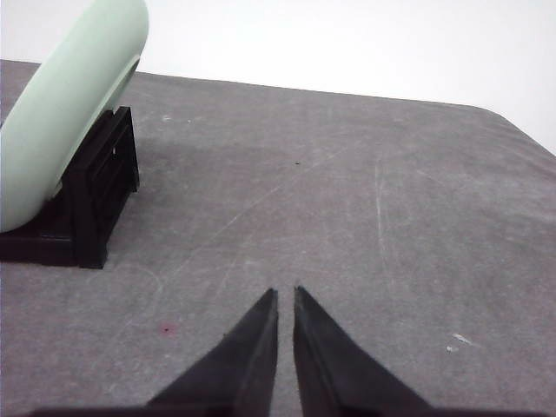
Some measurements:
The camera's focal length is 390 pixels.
Pixel column 89, row 175 is how far from the camera, in centimeters?
Answer: 25.7 centimeters
What distance separates pixel column 278, row 156 from the camera, in centimeters?
Answer: 46.5 centimeters
How far is pixel column 278, row 396 from where the picture was taken, in centimeters?
Answer: 21.8 centimeters
Estimate the depth separation of pixel column 213, row 137 relative to pixel column 61, row 110. I need it in centimeters.
Answer: 28.6 centimeters
